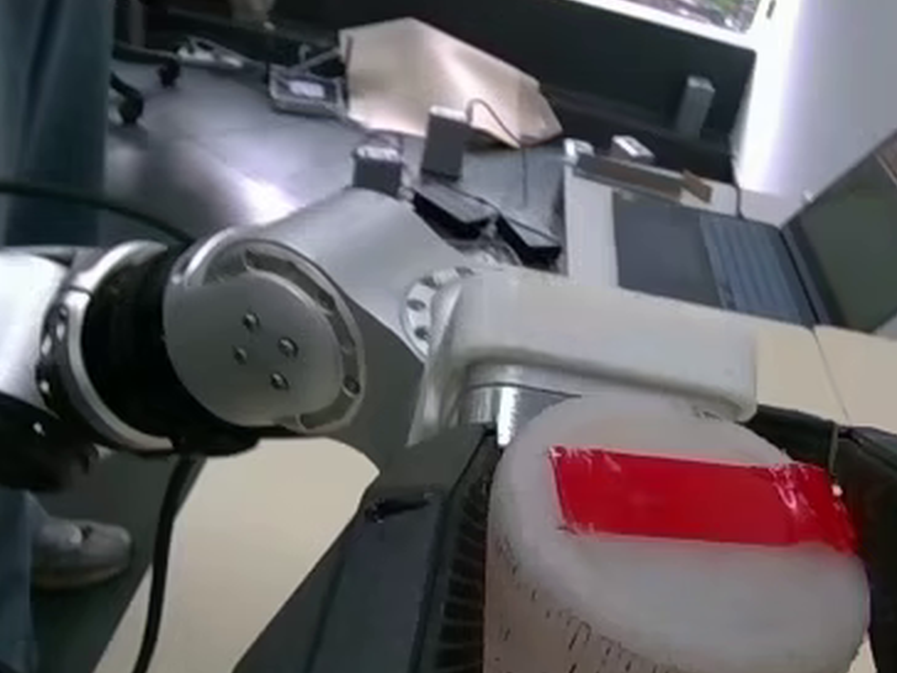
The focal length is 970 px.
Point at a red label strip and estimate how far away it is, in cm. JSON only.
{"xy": [617, 494], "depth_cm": 9.1}
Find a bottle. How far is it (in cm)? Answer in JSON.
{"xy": [676, 622], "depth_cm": 8.2}
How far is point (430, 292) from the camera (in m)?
0.260
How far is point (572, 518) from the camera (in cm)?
8.8
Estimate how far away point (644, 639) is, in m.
0.081
